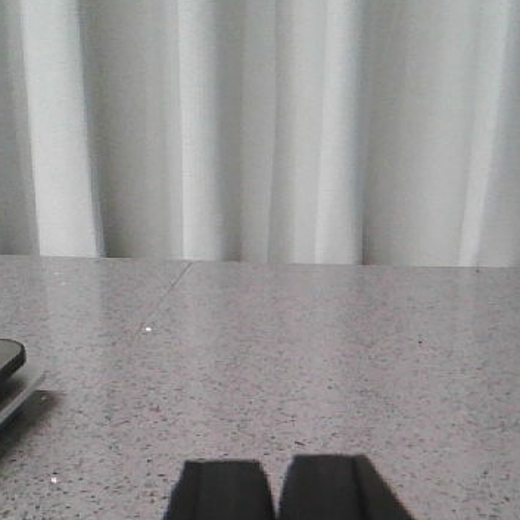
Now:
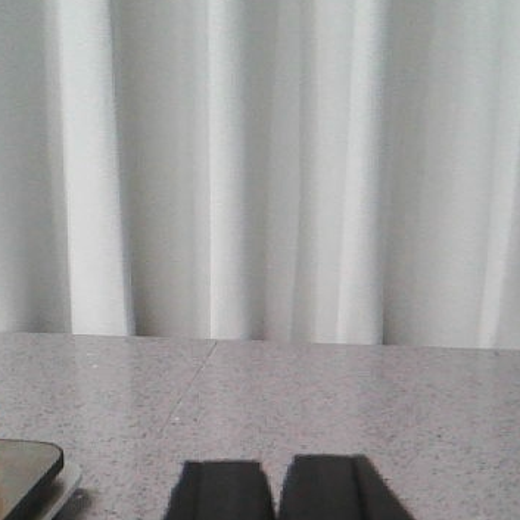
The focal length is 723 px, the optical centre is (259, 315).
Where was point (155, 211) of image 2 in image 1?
[124, 126]
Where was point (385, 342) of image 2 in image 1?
[364, 261]
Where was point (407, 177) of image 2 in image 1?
[388, 88]
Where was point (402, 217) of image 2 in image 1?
[383, 131]
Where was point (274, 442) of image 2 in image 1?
[250, 349]
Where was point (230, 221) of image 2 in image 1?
[204, 135]
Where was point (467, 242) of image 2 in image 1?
[450, 157]
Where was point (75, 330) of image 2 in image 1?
[43, 252]
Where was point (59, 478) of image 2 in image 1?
[20, 373]
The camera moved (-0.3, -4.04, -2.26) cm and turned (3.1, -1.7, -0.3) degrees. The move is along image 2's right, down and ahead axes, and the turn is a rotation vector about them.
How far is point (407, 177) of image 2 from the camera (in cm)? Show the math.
Match in image 1: (388, 88)
Lens distortion: small
With the camera's turn undone = (388, 88) rotated by (-3.1, 1.7, 0.3) degrees = (409, 130)
Shift in y = 130 - 177 = -47 px
Pixels from centre = 130 - 315 = -185 px
Depth = (focal length * move down - pixels from centre * move ahead) / shift = (723 * (-4.04) - (-185) * (-2.26)) / (-47) = (-2920.92 - 418.1) / (-47) = -3339.02 / (-47) = 71.0 cm
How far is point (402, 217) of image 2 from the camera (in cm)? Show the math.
Match in image 1: (383, 131)
Lens distortion: small
With the camera's turn undone = (383, 131) rotated by (-3.1, 1.7, 0.3) degrees = (404, 172)
Shift in y = 172 - 217 = -45 px
Pixels from centre = 172 - 315 = -143 px
Depth = (focal length * move down - pixels from centre * move ahead) / shift = (723 * (-4.04) - (-143) * (-2.26)) / (-45) = (-2920.92 - 323.18) / (-45) = -3244.1 / (-45) = 72.1 cm
